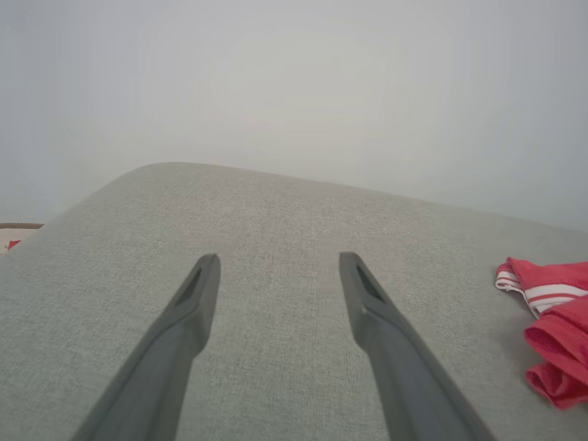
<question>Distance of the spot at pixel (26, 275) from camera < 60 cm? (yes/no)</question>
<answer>yes</answer>
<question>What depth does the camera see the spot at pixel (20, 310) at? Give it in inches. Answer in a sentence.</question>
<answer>In this image, the depth of the spot at pixel (20, 310) is roughly 9.0 in.</answer>
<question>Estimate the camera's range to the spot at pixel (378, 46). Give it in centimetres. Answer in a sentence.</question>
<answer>From where the picture was taken, the spot at pixel (378, 46) is about 54.6 cm away.</answer>
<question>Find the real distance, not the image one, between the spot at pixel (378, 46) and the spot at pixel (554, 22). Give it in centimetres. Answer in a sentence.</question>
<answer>The distance separating the spot at pixel (378, 46) and the spot at pixel (554, 22) is roughly 30.8 cm.</answer>
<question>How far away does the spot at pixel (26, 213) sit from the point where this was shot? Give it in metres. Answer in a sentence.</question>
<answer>The camera sees the spot at pixel (26, 213) at a depth of 0.735 m.</answer>
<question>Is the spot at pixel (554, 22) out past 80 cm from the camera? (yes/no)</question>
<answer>no</answer>
